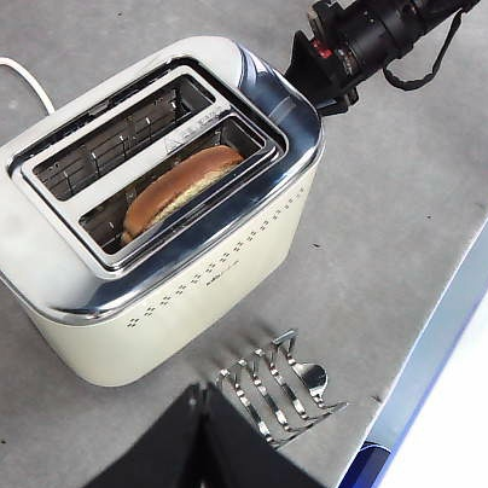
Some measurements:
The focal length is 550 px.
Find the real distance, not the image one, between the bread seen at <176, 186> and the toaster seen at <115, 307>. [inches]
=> 3.5 inches
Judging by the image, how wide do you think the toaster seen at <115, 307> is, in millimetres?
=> 246 millimetres
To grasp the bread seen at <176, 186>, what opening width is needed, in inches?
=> 0.9 inches
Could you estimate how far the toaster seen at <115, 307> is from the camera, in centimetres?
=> 33.4 centimetres
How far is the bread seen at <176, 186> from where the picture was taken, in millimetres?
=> 354 millimetres
